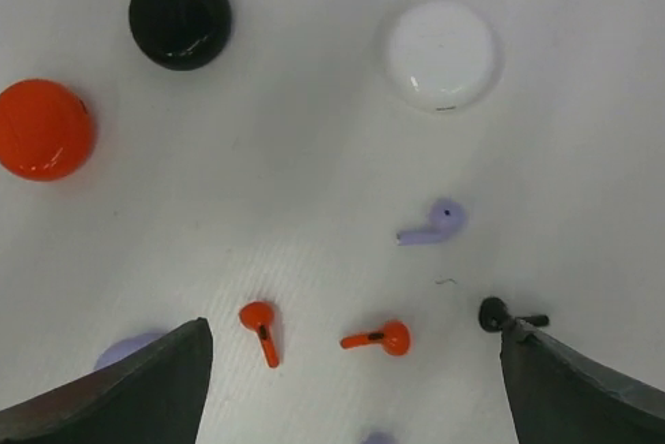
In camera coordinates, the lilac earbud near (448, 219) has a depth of 24.0 cm.
